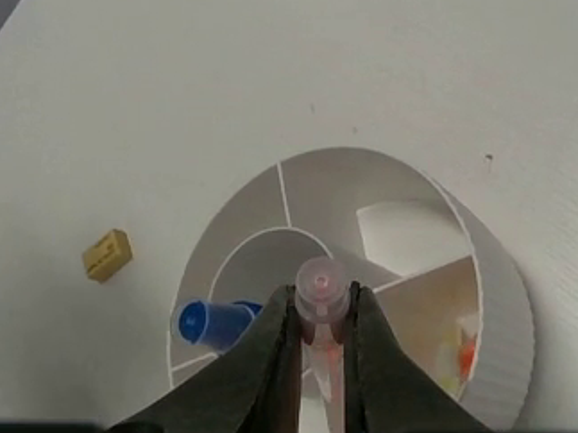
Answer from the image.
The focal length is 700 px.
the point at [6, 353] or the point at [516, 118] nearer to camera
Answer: the point at [516, 118]
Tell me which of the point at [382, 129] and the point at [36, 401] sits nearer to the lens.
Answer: the point at [382, 129]
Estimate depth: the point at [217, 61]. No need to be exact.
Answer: 503 mm
